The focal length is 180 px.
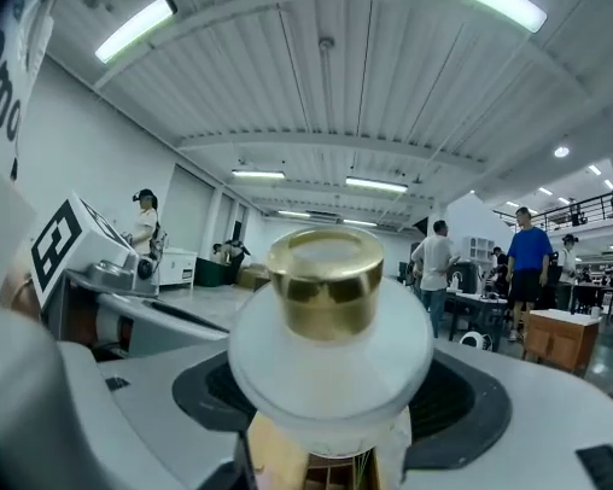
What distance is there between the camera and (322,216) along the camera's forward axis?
18.476ft

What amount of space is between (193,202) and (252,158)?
6.168 ft

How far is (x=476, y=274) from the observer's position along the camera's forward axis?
2533 mm

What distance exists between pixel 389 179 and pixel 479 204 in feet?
9.21

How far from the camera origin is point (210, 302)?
3.08 metres

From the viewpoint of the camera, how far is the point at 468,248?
134.13 inches

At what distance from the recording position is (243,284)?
485.8 cm

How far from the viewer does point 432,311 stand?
196.0 cm

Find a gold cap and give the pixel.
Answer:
(323,279)

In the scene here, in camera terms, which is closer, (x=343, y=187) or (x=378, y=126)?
(x=378, y=126)

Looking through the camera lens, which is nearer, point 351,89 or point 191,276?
point 351,89

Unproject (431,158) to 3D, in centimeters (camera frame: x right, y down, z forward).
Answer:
(172.7, -124.2, 202.8)

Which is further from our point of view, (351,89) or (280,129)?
(280,129)

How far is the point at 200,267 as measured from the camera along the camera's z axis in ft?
12.87

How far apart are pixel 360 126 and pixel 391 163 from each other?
3.450ft

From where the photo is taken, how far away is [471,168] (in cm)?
194.0

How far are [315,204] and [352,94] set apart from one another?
3.87m

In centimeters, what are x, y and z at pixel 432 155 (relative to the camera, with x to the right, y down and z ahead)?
(180.1, -133.9, 207.7)
